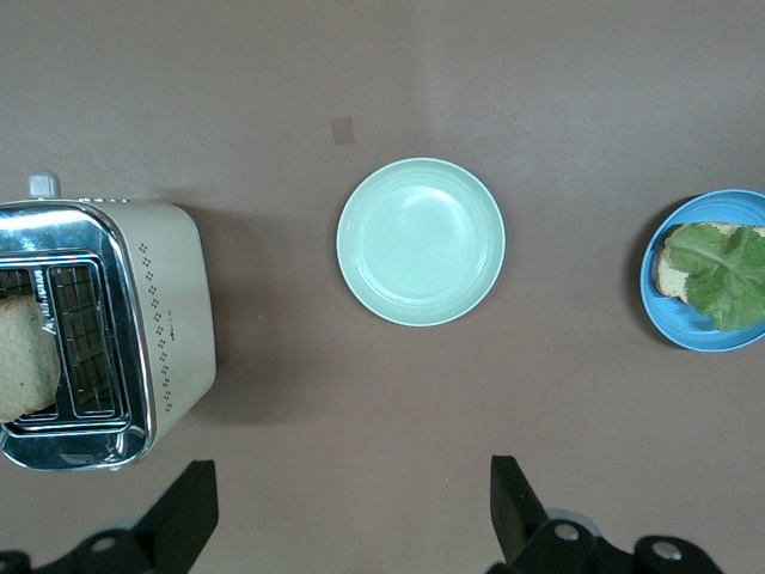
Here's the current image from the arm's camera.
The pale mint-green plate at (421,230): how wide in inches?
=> 7.9
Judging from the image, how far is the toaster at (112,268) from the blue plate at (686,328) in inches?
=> 25.5
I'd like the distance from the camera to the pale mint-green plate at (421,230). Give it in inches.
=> 22.1
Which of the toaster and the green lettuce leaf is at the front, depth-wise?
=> toaster
